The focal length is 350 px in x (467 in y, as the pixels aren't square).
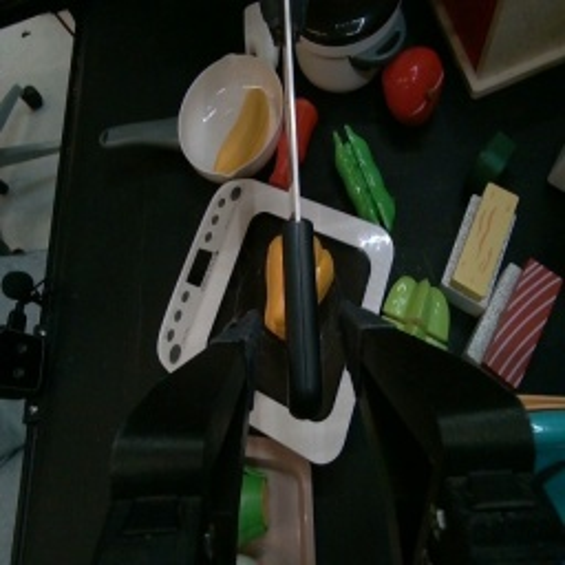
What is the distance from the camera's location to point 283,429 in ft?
0.956

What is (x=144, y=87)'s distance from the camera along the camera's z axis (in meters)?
0.468

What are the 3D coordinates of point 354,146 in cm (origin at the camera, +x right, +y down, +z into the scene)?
(7.2, -10.3, 35.6)

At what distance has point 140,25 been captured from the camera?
510mm

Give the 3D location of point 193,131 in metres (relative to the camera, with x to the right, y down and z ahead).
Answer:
(-0.105, -0.129, 0.397)

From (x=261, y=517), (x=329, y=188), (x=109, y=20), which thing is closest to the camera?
(x=261, y=517)

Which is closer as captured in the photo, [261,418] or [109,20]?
[261,418]

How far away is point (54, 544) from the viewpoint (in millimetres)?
314

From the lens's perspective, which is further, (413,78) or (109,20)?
(109,20)

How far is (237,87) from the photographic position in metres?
0.410

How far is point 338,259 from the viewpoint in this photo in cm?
32.8

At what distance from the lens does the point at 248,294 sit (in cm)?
33.7

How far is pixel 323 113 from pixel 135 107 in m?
0.252

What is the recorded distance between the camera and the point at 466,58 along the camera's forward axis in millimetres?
376

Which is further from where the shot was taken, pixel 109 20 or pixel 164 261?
pixel 109 20

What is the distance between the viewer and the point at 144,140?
404 millimetres

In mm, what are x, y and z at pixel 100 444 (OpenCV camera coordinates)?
(-178, 119, 332)

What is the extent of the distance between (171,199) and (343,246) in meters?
0.208

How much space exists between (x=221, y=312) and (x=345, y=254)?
12.5 cm

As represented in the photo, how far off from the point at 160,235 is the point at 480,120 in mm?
363

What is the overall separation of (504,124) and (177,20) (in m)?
0.440

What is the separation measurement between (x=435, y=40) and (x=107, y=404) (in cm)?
47.1

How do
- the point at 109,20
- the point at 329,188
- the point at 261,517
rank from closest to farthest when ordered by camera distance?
the point at 261,517 → the point at 329,188 → the point at 109,20
